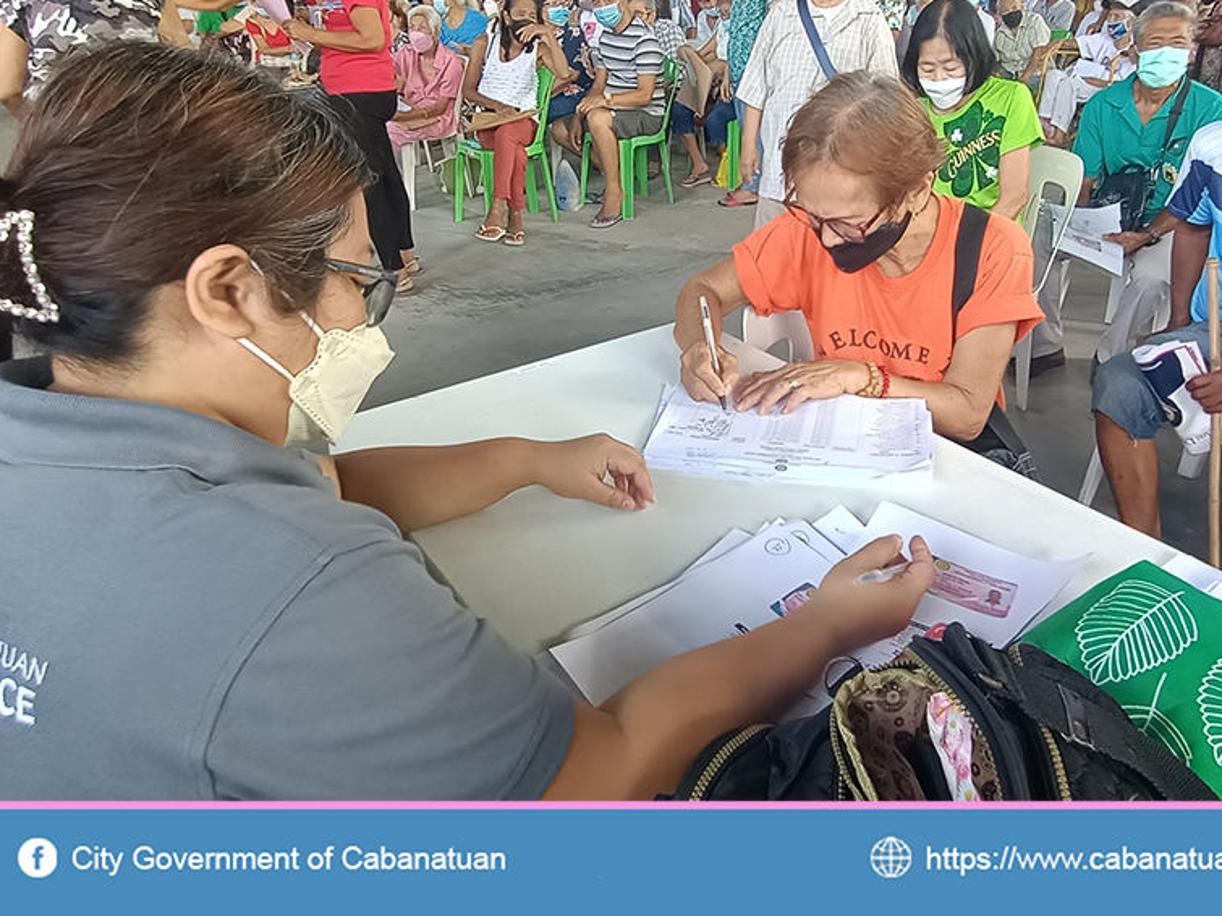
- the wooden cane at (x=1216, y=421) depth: 238.7 centimetres
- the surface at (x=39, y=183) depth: 110.8 centimetres
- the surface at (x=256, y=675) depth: 98.0 centimetres
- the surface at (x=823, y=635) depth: 134.5 centimetres
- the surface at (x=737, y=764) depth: 112.6 centimetres
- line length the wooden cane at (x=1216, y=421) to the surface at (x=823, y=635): 148.5 centimetres
